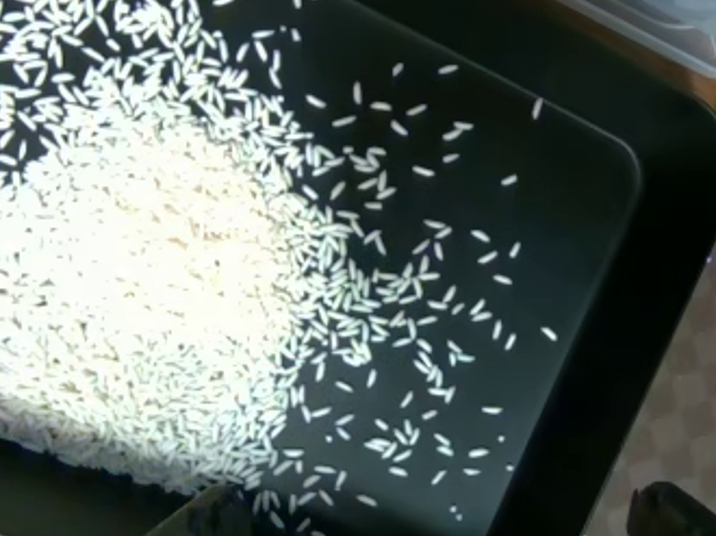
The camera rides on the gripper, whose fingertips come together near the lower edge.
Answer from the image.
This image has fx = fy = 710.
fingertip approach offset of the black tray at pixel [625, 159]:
6.5 in.
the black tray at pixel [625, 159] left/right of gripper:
Right.
